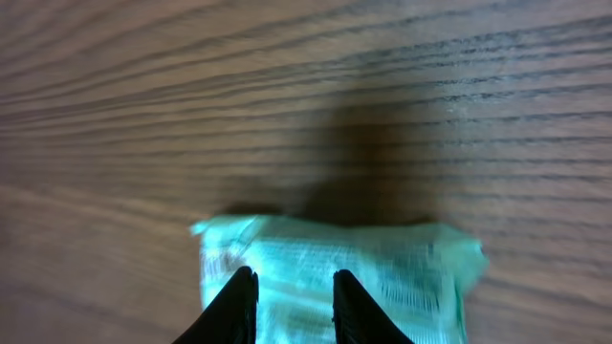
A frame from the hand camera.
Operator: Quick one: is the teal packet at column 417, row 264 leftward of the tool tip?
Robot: no
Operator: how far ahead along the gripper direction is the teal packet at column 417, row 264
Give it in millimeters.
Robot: 15 millimeters
